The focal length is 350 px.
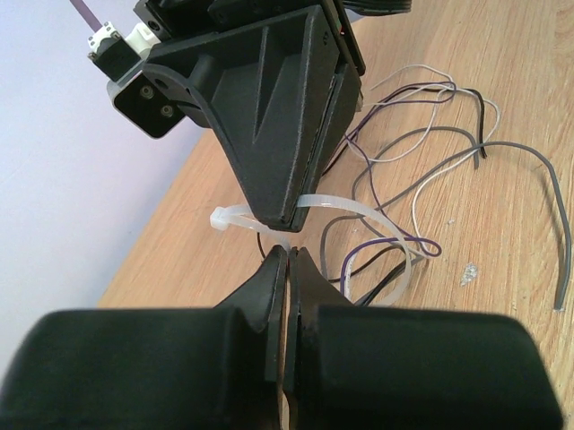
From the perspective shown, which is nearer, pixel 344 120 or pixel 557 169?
pixel 344 120

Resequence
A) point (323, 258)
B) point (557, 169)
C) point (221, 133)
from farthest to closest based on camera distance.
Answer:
point (323, 258)
point (557, 169)
point (221, 133)

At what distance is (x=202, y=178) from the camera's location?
588 mm

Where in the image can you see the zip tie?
(359, 207)

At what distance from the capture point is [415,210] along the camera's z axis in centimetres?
29.4

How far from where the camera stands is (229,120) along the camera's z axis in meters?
0.145

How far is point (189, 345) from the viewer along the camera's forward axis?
0.032 metres

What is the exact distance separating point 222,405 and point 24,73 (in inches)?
25.39

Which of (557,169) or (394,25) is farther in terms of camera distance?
(394,25)

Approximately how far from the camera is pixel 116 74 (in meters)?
0.207

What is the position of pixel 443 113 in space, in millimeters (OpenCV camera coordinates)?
(152, -100, 339)

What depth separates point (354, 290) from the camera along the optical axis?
28.6cm

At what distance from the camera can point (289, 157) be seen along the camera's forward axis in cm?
12.2

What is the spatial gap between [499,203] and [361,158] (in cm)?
15.2

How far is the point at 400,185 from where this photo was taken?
0.319 m

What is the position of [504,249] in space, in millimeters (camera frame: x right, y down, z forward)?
(145, 22, 233)

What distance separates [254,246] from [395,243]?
0.553 ft

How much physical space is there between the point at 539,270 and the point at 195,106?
0.224 m
